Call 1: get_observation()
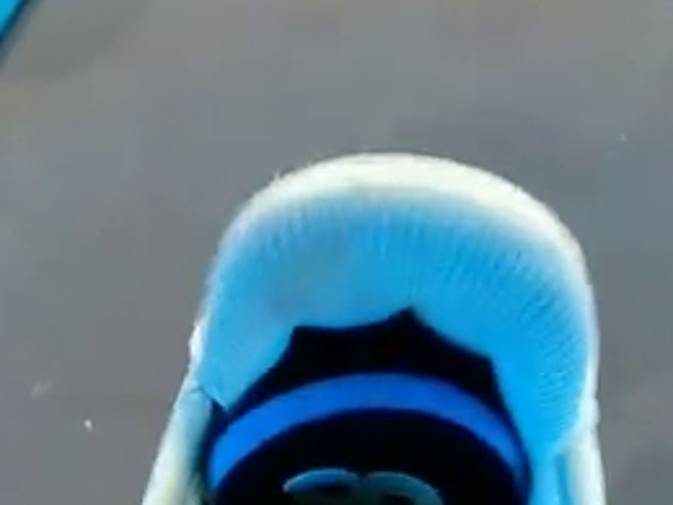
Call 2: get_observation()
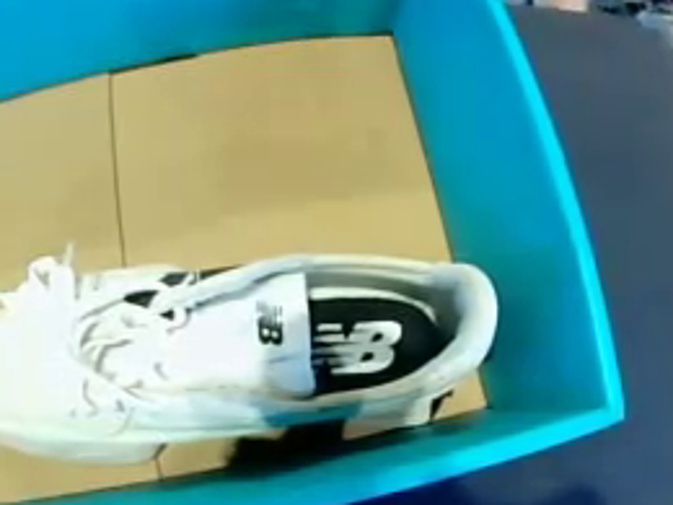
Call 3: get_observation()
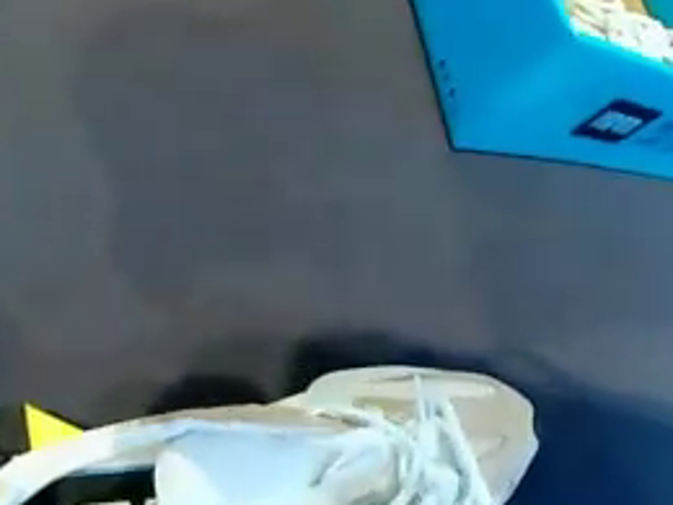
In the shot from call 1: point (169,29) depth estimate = 235 mm
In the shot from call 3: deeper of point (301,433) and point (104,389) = point (104,389)
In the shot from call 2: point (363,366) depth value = 274 mm
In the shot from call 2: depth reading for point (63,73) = 344 mm
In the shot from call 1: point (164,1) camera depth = 246 mm
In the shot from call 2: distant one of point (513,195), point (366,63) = point (366,63)
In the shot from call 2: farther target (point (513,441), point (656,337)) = point (656,337)
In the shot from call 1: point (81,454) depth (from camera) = 149 mm
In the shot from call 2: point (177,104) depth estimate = 361 mm
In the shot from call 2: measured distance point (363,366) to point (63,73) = 292 mm
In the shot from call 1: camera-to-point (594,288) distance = 180 mm
